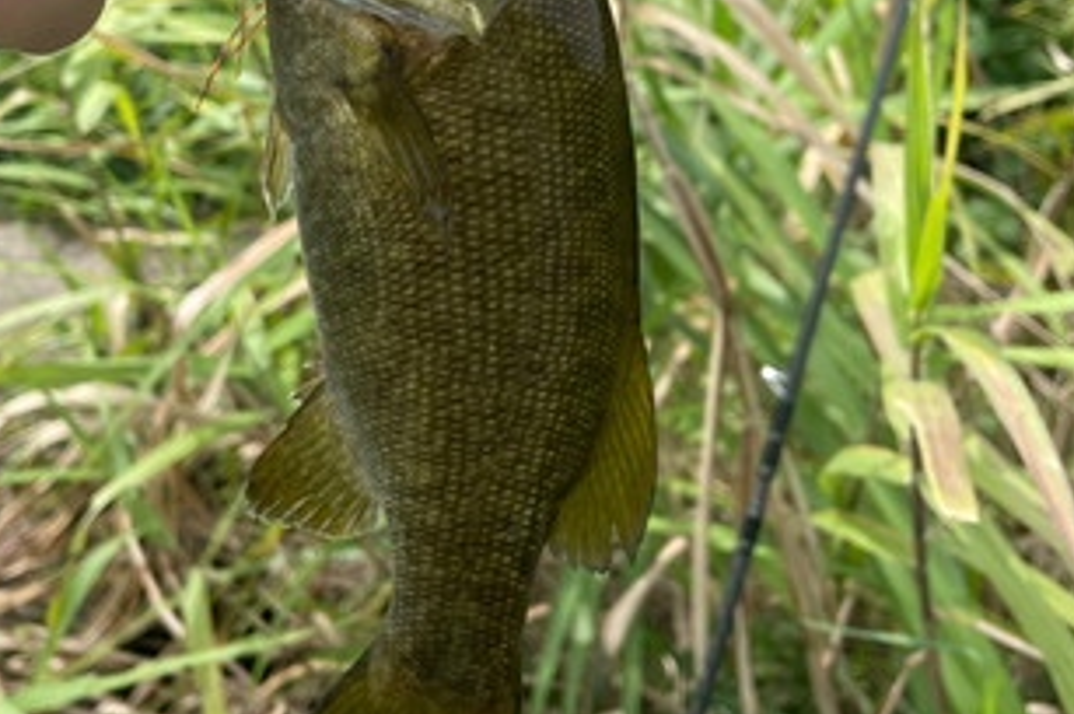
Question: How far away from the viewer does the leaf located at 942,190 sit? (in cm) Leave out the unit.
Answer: 44.1

